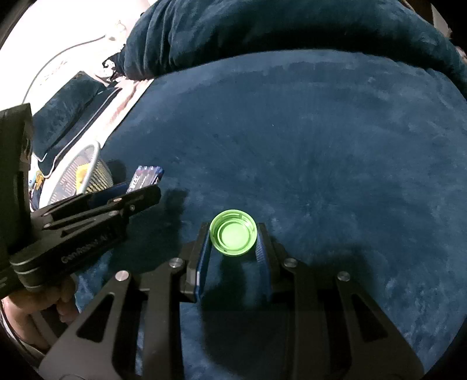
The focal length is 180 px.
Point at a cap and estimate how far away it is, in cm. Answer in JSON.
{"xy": [233, 233], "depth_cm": 12.2}
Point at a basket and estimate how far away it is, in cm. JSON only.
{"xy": [82, 172], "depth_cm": 25.2}
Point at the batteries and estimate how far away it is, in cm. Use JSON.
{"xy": [146, 177], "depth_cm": 17.0}
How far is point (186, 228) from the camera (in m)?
0.184
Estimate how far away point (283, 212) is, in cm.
15.7
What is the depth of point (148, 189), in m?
0.151
